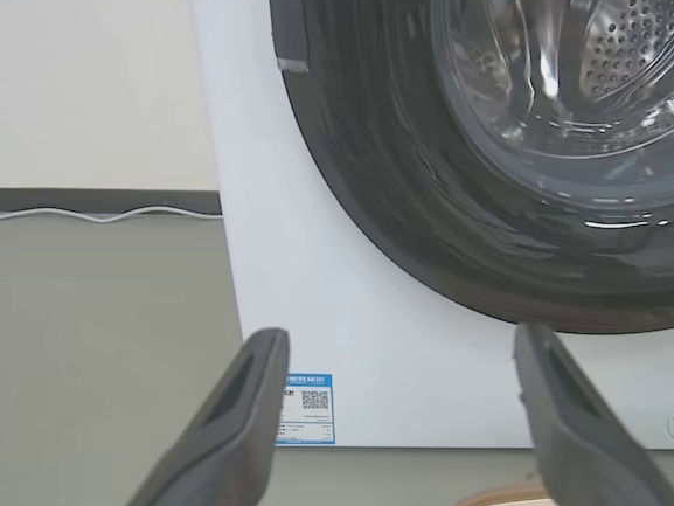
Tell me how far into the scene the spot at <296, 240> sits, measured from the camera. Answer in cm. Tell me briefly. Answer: Somewhere near 42.0cm.
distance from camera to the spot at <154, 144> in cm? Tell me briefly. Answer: Approximately 84.7cm.
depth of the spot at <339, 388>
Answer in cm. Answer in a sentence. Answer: It's 49.4cm away.
